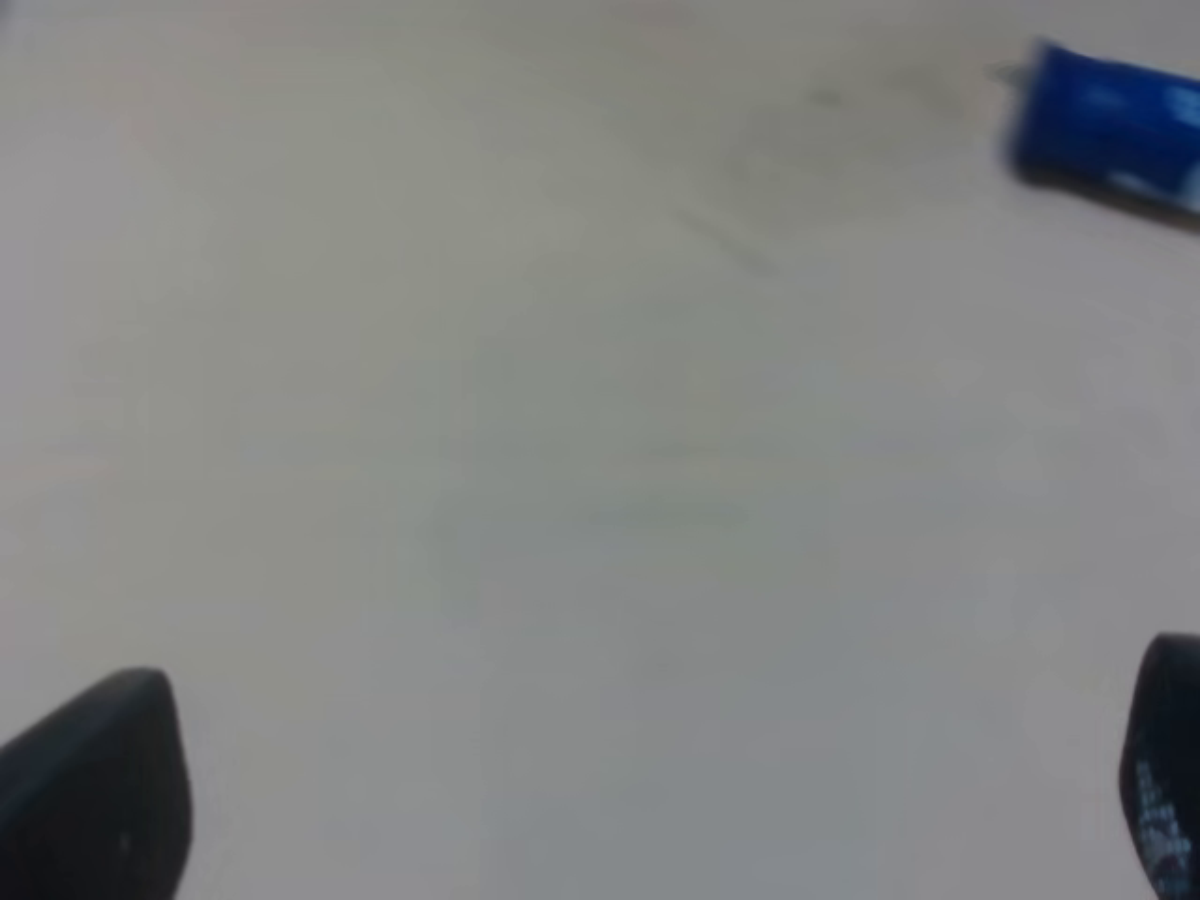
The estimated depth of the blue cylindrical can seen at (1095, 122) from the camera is 45.8 centimeters.
